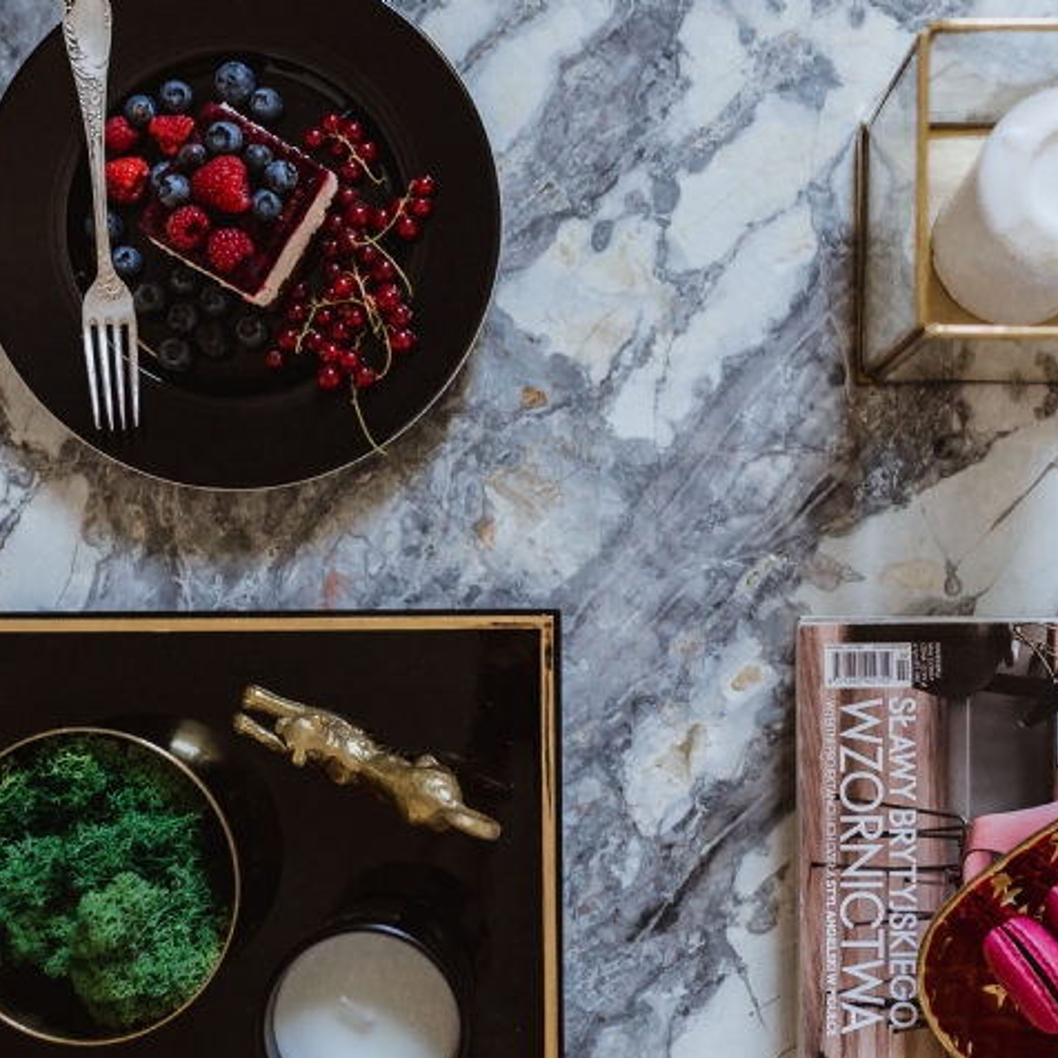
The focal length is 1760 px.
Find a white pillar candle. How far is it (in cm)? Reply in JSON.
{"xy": [1050, 205], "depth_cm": 61.1}
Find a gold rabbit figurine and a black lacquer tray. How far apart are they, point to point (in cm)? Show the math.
Gold rabbit figurine: at (363, 763), depth ≈ 69.6 cm
Black lacquer tray: at (312, 881), depth ≈ 71.8 cm
Offset in the image plane ≈ 5.6 cm
Depth offset = 71.8 − 69.6 = 2.2 cm
Straight-line distance = √(offset in the image plane² + depth offset²) = √(5.6² + 2.2²) = 6.0 cm
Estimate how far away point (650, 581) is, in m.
0.730
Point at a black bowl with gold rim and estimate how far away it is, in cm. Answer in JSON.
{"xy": [216, 861], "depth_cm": 67.5}
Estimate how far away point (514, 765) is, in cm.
71.5
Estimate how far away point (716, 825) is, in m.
0.732
